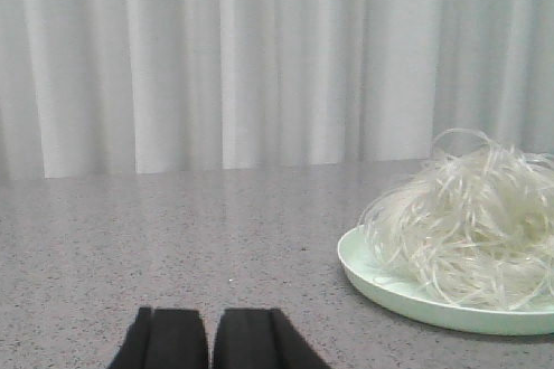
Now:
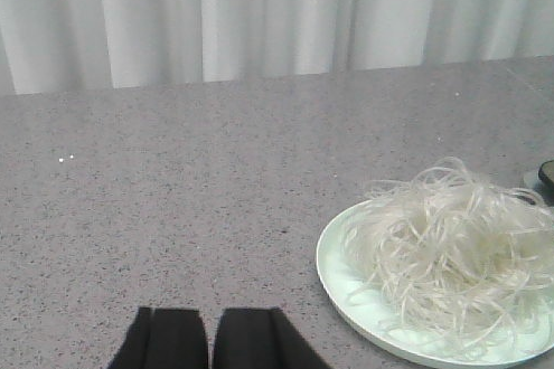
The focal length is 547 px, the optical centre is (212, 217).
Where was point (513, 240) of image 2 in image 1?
[542, 201]
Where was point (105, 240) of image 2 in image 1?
[118, 256]
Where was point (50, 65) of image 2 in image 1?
[80, 152]
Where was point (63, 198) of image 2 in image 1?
[79, 233]
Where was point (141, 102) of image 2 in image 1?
[162, 180]
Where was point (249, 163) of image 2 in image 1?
[266, 211]
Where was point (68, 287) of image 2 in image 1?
[76, 285]
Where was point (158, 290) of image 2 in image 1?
[170, 286]
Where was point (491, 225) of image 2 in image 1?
[517, 184]
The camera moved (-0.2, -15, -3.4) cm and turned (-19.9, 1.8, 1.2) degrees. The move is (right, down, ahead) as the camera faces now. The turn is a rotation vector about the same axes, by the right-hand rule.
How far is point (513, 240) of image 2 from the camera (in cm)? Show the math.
Same point in image 1: (542, 201)
Lens distortion: small
Corrected for the turn = (542, 201) rotated by (19.9, -1.8, -1.2) degrees = (540, -4)
Shift in y = -4 - 240 = -244 px
Pixels from centre = -4 - 217 = -221 px
Depth = (focal length · move down - pixels from centre · move ahead) / shift = (547 · (-15) - (-221) · (-3.4)) / (-244) = (-8205 - 751.4) / (-244) = -8956.4 / (-244) = 36.7 cm
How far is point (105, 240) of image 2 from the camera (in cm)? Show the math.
Same point in image 1: (118, 256)
Lens distortion: small
Corrected for the turn = (118, 256) rotated by (19.9, -1.8, -1.2) degrees = (95, 64)
Shift in y = 64 - 240 = -176 px
Pixels from centre = 64 - 217 = -153 px
Depth = (focal length · move down - pixels from centre · move ahead) / shift = (547 · (-15) - (-153) · (-3.4)) / (-176) = (-8205 - 520.2) / (-176) = -8725.2 / (-176) = 49.6 cm
